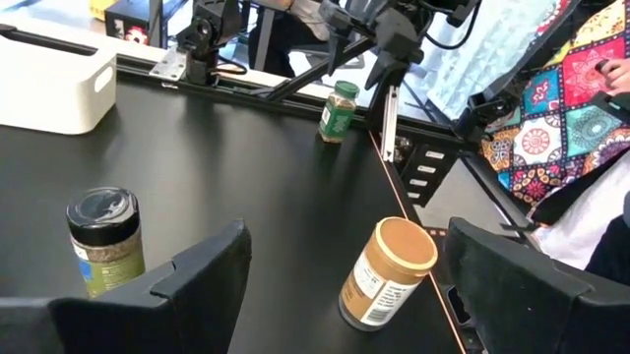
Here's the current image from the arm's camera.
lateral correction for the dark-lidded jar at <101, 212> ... left
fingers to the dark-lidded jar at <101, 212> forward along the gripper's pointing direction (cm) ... 10
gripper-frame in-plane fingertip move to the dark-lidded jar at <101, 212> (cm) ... left by 16; down by 4
